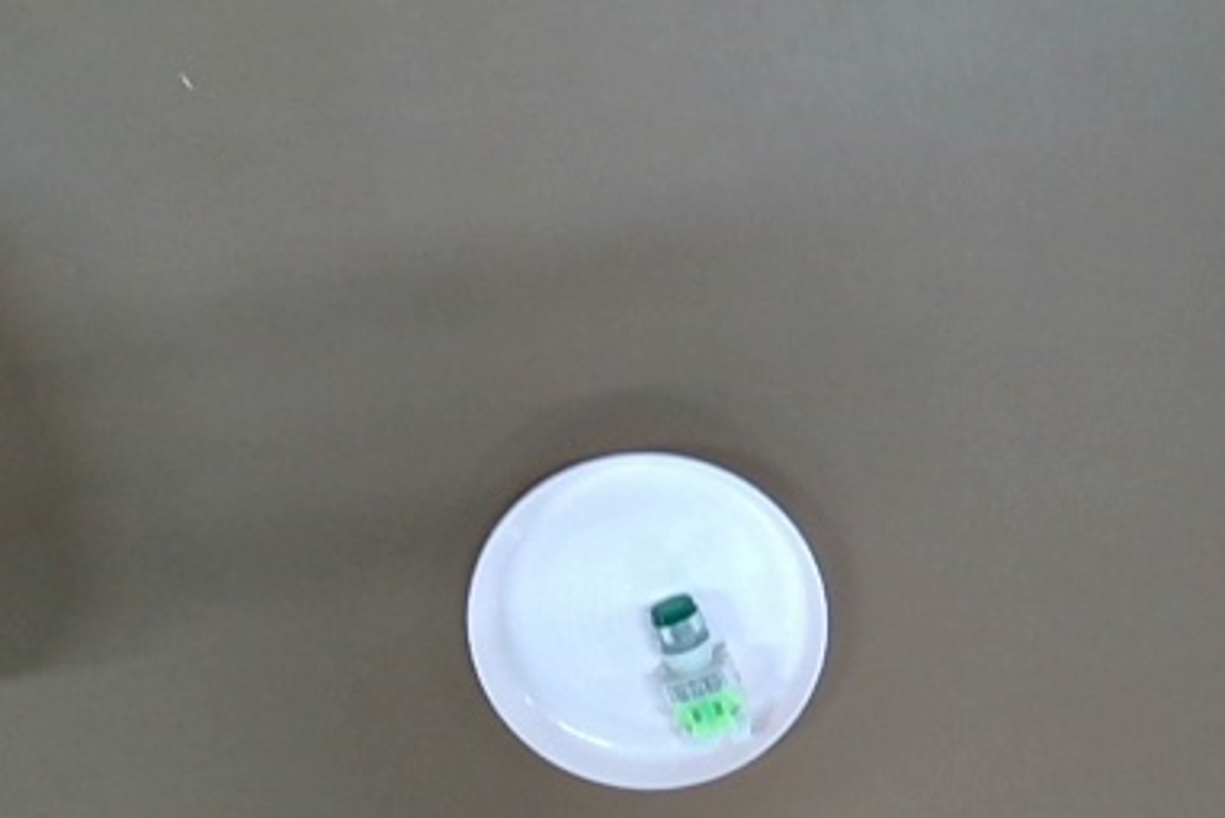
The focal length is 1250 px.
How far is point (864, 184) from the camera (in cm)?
60.0
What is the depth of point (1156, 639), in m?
0.66
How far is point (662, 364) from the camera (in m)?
0.62
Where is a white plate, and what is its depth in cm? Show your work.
Position in the image: (559, 694)
Endpoints: (466, 622), (828, 622)
Span in pixels = 828 - 466 = 362 px
True span: about 18.7 cm
Distance from the camera = focal length * true span / span in pixels = 1250 * 18.7 / 362 = 64.6 cm
